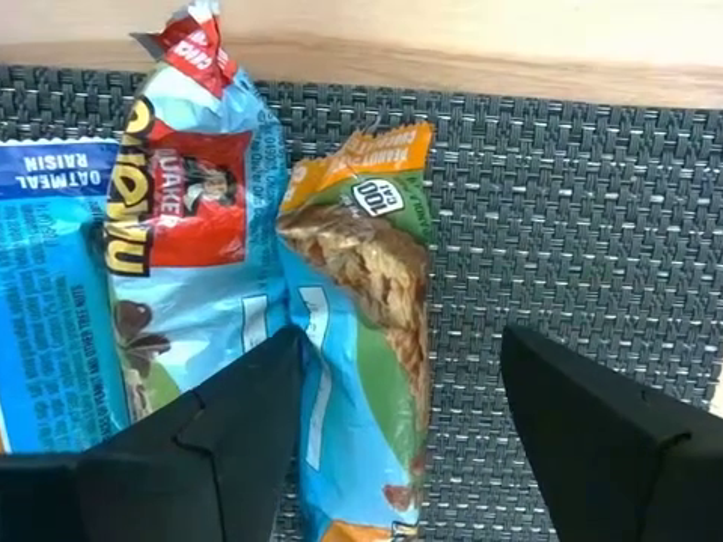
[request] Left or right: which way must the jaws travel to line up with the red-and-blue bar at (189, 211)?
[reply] Left
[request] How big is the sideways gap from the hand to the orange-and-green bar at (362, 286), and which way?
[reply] 1.1 centimeters to the left
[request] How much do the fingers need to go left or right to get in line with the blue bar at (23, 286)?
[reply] 7.7 centimeters to the left
